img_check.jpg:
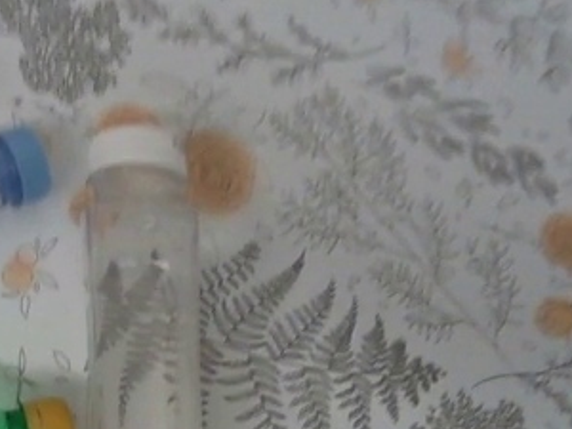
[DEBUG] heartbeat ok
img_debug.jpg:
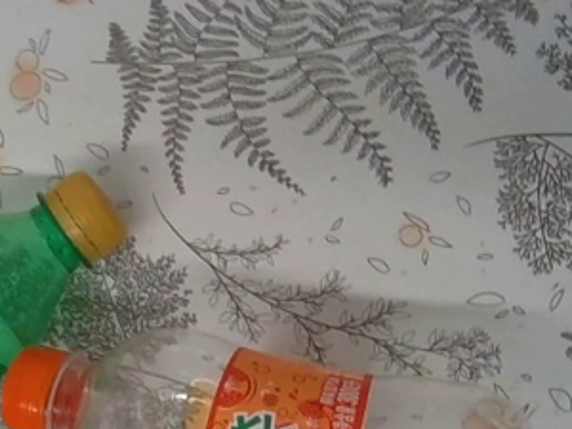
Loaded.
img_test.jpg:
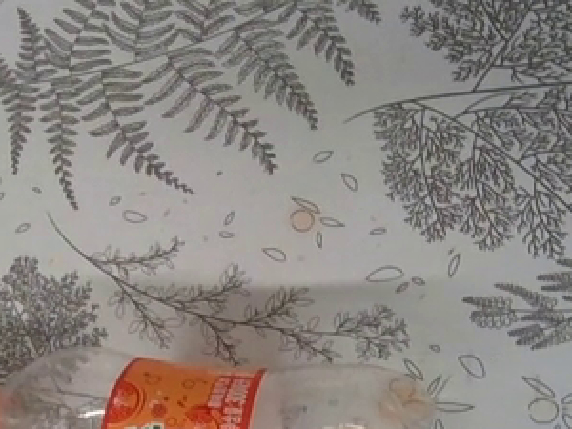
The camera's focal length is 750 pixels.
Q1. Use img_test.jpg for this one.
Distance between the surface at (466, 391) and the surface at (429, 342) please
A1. 0.019 meters.

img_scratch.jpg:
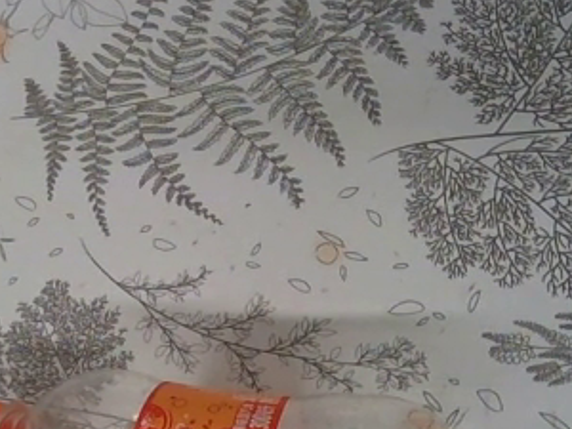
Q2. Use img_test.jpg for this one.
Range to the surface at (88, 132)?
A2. 0.267 meters.

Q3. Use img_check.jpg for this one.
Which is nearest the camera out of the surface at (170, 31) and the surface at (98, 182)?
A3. The surface at (98, 182).

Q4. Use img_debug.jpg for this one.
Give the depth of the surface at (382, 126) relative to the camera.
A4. 0.268 meters.

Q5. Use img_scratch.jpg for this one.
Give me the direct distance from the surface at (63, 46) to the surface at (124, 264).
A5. 0.089 meters.

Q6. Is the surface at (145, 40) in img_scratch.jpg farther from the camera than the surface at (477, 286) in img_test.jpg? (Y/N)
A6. Y.

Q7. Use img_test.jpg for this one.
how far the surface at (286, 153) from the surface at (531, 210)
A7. 0.077 meters.

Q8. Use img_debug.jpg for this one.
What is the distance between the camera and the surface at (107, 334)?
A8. 0.270 meters.

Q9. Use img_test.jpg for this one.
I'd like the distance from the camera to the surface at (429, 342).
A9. 0.243 meters.

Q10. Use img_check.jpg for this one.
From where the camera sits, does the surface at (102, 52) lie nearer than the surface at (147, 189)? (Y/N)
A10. N.

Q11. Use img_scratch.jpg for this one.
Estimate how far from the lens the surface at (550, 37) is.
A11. 0.259 meters.

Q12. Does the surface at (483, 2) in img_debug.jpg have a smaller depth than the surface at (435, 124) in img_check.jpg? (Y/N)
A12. Y.

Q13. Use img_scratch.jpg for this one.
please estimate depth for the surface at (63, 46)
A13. 0.289 meters.

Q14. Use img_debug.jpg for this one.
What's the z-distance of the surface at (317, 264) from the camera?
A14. 0.264 meters.

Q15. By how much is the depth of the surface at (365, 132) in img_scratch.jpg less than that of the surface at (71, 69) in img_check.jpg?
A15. 0.079 meters.

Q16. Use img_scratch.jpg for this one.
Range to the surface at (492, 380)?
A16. 0.247 meters.

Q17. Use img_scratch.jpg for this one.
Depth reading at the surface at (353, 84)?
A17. 0.267 meters.

